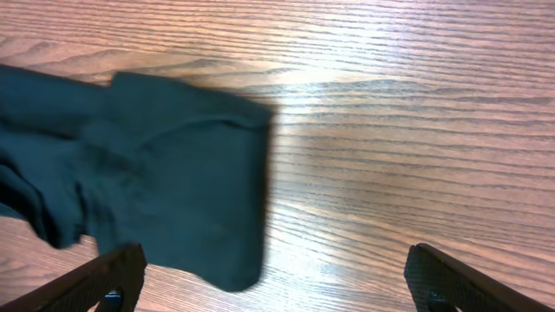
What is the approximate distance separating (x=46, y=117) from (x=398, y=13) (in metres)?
0.364

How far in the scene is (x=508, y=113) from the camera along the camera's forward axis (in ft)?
0.680

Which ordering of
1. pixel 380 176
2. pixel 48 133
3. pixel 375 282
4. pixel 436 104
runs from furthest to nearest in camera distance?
pixel 48 133
pixel 375 282
pixel 380 176
pixel 436 104

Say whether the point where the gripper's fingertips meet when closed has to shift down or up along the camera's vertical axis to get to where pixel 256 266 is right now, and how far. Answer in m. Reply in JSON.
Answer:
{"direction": "down", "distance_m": 0.078}

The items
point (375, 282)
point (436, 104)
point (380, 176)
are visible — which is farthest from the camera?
point (375, 282)

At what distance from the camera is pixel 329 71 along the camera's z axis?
0.757ft

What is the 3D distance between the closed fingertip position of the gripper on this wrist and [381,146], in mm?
170

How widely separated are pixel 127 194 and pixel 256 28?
217 millimetres

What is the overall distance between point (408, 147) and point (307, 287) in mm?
164

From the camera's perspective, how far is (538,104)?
0.662ft

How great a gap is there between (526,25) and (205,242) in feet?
1.047

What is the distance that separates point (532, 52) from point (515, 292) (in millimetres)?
214

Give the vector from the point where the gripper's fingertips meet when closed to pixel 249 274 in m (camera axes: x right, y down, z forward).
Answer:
(-0.026, 0.086, 0.190)

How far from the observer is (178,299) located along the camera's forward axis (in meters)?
0.320

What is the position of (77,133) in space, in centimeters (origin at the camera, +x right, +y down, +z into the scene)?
(-21.2, -2.3, 29.9)

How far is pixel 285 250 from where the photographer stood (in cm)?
27.4

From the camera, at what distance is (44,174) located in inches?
12.48

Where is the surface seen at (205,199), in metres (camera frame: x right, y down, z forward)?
(-0.069, 0.044, 0.278)

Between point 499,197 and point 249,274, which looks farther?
point 249,274

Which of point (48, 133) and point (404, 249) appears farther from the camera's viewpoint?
point (48, 133)

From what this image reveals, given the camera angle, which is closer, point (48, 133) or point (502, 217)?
point (502, 217)

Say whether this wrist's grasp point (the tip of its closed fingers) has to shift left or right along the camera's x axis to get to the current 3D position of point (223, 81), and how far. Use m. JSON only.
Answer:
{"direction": "left", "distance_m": 0.046}

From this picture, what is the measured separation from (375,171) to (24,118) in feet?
1.245

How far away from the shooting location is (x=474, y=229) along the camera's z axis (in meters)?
0.229

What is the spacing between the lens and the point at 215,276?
0.292 meters

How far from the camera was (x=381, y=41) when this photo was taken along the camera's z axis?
21.7cm

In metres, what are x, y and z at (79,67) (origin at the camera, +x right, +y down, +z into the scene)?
(-0.201, -0.090, 0.286)
